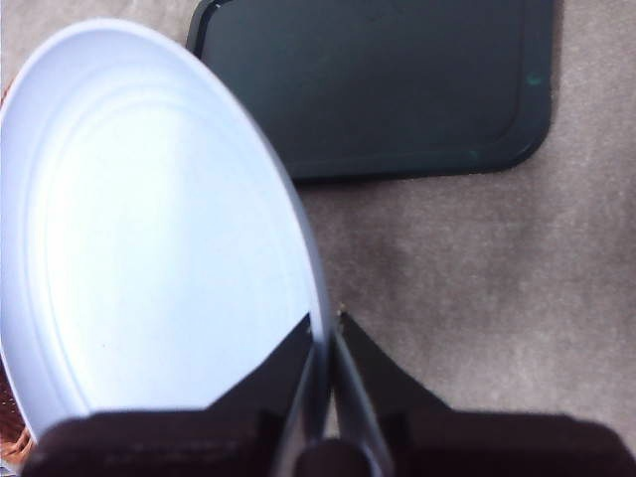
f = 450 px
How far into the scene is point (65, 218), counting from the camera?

216 mm

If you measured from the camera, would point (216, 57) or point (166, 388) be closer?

point (166, 388)

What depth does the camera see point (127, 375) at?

213 mm

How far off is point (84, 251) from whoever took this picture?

215 mm

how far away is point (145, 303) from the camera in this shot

202 mm

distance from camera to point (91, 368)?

219 mm

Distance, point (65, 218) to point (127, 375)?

81 mm

